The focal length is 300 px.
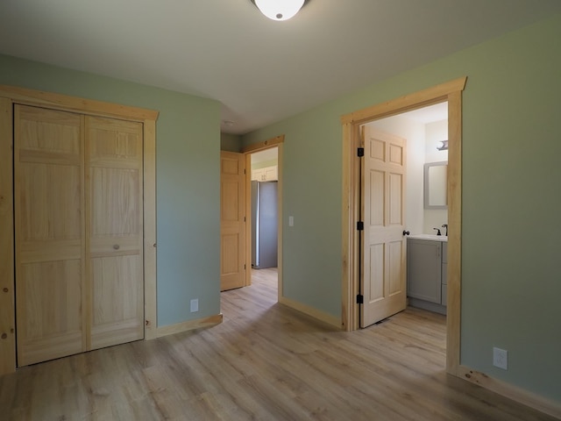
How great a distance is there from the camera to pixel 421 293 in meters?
3.68

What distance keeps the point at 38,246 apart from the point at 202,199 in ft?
4.65

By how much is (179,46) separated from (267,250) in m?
4.49

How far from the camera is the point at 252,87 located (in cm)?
283

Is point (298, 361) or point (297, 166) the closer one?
point (298, 361)

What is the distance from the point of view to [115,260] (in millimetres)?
2695

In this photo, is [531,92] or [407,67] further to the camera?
[407,67]

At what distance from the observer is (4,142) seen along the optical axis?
224cm

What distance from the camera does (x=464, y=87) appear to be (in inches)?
85.3

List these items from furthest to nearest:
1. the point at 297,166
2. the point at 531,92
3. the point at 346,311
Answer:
1. the point at 297,166
2. the point at 346,311
3. the point at 531,92

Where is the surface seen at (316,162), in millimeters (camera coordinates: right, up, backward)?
(406, 546, -3408)

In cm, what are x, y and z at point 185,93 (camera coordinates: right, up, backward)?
(-96, 119, -302)

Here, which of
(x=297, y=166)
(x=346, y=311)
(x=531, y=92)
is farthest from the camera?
(x=297, y=166)

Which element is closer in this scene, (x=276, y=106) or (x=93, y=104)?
(x=93, y=104)

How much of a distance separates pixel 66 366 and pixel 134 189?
59.8 inches

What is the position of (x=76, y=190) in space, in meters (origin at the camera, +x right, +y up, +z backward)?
(-1.72, 0.17, -2.52)

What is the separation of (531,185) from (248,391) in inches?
90.0

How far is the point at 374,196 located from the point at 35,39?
3.08 metres

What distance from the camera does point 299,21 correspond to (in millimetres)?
1826

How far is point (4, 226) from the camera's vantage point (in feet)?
7.37

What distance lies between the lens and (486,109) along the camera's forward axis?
81.4 inches

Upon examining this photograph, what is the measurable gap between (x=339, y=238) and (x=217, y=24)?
217 centimetres

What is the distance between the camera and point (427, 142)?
407 centimetres
